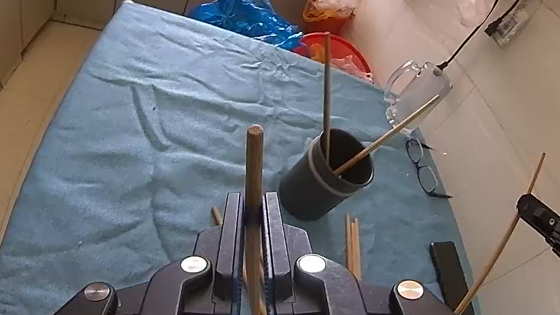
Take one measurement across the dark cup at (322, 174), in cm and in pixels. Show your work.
Actual size ≈ 7.2 cm
Edges: (306, 151), (341, 202)
Apparent size = √((341 − 306)² + (202 − 151)²) = 62 px
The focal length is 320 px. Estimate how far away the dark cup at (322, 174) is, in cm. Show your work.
Depth = focal length × actual size ÷ apparent size = 320 × 7.2 ÷ 62 = 37.2 cm
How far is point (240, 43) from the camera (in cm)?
60.7
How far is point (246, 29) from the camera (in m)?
0.909
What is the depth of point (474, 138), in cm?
64.2
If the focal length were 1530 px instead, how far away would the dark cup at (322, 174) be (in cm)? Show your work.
Depth = focal length × actual size ÷ apparent size = 1530 × 7.2 ÷ 62 = 177.7 cm
